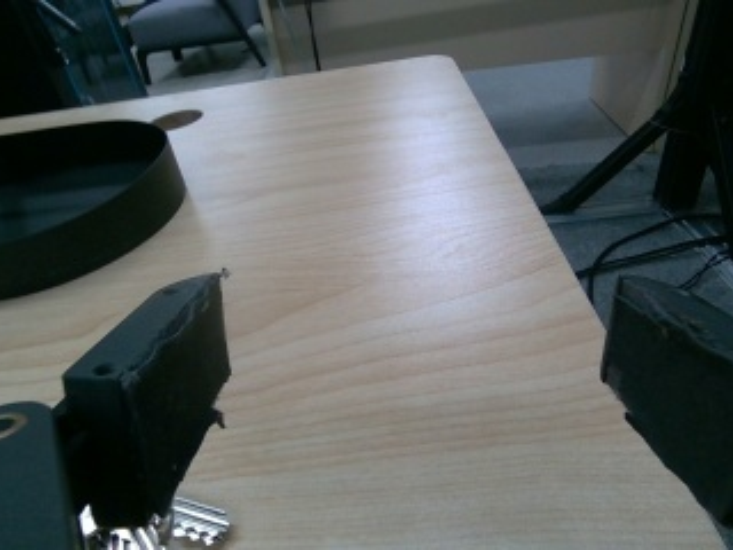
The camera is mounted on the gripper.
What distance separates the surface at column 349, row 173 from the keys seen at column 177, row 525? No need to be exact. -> 0.21m
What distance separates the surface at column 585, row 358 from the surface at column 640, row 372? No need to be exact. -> 0.09m
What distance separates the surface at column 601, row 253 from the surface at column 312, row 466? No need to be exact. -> 1.19m
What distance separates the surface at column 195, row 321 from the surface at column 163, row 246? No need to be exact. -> 0.20m
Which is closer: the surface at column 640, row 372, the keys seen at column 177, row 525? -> the surface at column 640, row 372
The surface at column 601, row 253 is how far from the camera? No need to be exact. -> 1.18m
